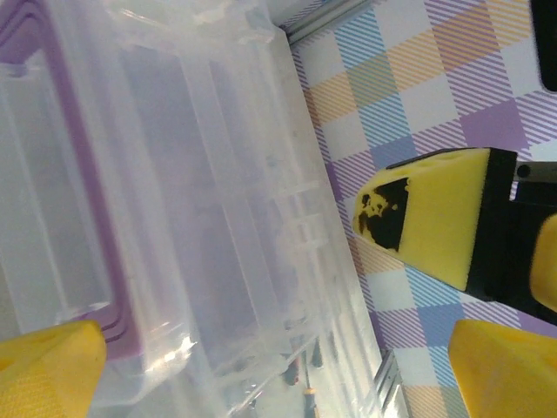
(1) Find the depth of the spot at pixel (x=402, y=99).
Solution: roughly 0.676 m
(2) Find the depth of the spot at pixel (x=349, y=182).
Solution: roughly 0.758 m
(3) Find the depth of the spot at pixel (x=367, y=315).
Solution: roughly 0.693 m
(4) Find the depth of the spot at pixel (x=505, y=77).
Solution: roughly 0.583 m
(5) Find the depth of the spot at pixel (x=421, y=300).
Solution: roughly 0.713 m
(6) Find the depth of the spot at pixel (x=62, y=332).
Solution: roughly 0.082 m
